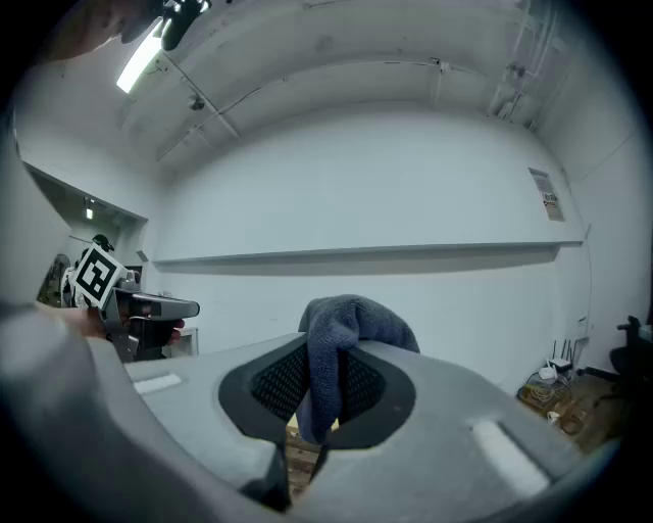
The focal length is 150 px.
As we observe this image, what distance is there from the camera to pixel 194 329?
131.4 cm

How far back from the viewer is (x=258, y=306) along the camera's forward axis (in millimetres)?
1218

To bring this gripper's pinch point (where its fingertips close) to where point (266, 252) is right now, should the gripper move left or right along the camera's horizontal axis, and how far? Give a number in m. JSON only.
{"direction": "left", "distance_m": 0.406}

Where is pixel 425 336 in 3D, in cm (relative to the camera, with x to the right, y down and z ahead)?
(70.0, 53.5, 86.2)

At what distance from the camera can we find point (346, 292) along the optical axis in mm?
1064

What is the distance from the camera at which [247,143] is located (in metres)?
1.48

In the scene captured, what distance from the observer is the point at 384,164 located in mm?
1013

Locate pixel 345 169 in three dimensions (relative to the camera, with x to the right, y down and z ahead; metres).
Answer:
(0.173, -0.682, 1.078)

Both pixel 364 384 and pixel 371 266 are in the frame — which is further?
pixel 371 266

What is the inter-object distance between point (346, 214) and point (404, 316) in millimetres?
797

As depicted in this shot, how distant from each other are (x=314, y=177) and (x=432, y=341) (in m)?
1.48

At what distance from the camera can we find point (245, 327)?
1216mm

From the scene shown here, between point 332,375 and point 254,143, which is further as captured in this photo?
point 254,143

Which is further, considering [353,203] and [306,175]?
[306,175]

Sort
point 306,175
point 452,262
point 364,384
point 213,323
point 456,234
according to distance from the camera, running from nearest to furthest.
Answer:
point 364,384, point 456,234, point 452,262, point 306,175, point 213,323

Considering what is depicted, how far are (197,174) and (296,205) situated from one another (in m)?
1.86

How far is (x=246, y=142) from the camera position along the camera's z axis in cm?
149.0

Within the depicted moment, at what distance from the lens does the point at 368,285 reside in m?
1.03

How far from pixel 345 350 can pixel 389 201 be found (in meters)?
1.07

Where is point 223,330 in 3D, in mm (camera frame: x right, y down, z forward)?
(-965, 709, 1268)

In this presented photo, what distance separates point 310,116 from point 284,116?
1.173 feet

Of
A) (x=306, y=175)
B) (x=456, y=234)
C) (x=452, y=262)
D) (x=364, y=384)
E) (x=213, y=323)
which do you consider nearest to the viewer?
(x=364, y=384)

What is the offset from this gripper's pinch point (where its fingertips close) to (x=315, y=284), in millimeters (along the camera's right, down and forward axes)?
(-46, 145, 1025)

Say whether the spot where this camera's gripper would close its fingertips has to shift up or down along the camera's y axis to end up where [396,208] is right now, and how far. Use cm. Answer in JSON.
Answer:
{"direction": "up", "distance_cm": 37.5}

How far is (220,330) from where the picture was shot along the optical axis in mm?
1277

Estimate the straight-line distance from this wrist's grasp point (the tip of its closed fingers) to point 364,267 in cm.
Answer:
100.5

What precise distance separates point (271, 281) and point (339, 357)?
123.7 centimetres
